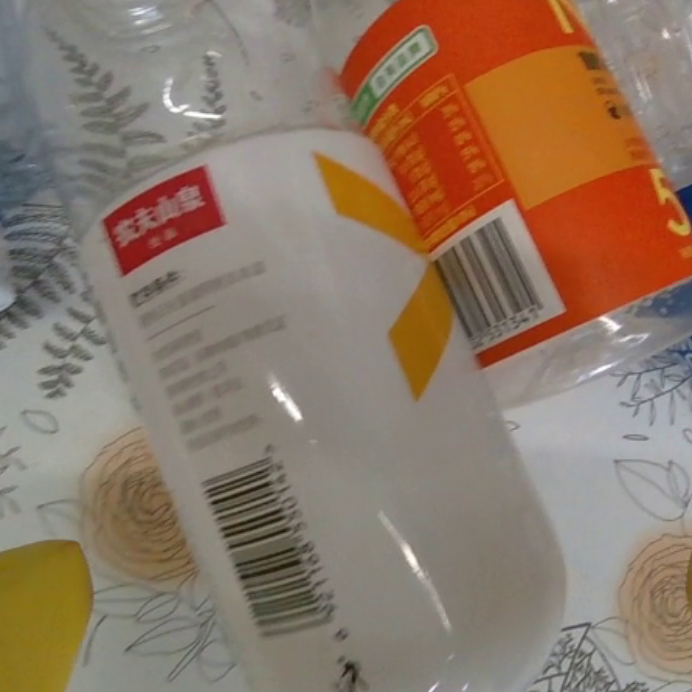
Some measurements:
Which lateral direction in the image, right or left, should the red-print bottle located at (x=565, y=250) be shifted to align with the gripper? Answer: Left.
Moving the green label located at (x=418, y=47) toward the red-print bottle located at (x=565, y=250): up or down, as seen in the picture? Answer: Down.
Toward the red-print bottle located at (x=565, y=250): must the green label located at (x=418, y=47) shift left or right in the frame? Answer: Right.
